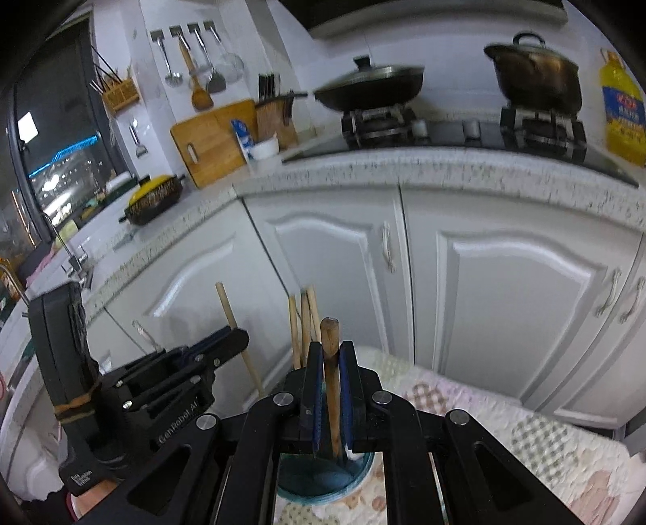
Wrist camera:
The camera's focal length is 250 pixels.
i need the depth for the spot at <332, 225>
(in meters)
0.521 meters
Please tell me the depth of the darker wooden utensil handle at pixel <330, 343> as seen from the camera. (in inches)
4.4 inches
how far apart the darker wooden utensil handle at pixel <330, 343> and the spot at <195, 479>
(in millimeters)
81 millimeters
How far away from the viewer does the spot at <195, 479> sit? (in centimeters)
4.3 centimeters
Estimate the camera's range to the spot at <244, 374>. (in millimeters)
778 millimeters
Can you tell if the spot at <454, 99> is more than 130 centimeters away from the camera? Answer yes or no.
No
